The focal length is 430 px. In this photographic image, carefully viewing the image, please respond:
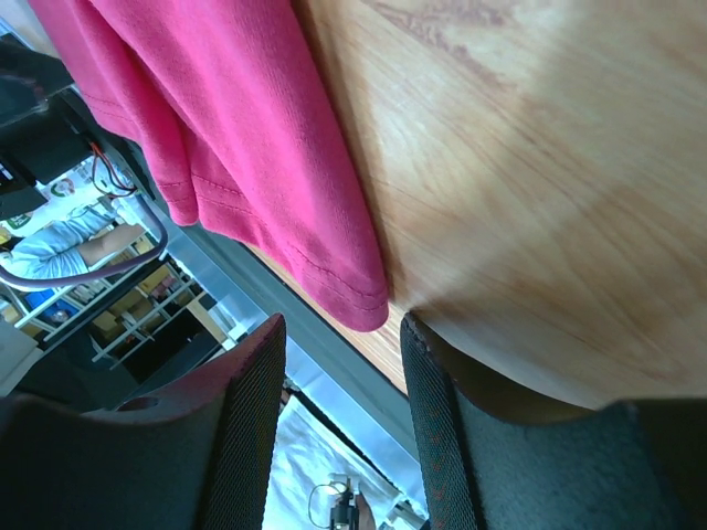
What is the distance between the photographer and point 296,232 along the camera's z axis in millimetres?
132

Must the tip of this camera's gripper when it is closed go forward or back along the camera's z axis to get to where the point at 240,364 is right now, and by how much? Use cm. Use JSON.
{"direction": "back", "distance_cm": 5.3}

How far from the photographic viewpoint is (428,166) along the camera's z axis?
0.273 feet

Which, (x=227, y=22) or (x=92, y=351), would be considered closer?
(x=227, y=22)

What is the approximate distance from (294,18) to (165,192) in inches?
4.23

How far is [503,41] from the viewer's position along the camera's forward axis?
0.178 ft

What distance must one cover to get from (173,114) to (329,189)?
0.263 ft

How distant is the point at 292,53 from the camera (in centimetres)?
8.1

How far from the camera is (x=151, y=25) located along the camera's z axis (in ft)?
0.359

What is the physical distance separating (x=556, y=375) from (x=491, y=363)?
0.024m

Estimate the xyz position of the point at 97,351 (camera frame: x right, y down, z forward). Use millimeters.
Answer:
(-2303, 813, 3890)

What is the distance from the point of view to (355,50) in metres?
0.076

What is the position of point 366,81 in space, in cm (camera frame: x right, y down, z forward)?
(0.3, -3.4, 7.9)

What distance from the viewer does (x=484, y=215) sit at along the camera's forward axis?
0.266 feet

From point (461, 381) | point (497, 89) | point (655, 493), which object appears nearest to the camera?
point (655, 493)

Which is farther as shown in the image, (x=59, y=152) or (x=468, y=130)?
(x=59, y=152)

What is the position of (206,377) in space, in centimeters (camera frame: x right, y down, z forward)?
(-3.0, 2.4, 9.0)

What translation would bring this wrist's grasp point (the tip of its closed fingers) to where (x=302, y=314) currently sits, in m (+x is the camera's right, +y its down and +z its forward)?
(-0.029, 0.013, 0.131)

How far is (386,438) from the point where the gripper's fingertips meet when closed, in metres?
0.262

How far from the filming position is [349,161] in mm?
100

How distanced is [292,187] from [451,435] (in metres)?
0.072

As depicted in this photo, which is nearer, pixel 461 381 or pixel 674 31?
pixel 674 31

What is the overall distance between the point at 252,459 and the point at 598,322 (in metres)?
0.077

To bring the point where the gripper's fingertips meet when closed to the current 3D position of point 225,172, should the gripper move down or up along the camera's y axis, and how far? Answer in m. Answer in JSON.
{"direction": "up", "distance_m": 0.052}

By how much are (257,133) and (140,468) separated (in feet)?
0.262

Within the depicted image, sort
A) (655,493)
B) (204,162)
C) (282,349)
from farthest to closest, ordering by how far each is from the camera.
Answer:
1. (204,162)
2. (282,349)
3. (655,493)

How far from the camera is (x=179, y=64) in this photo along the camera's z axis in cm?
11.5
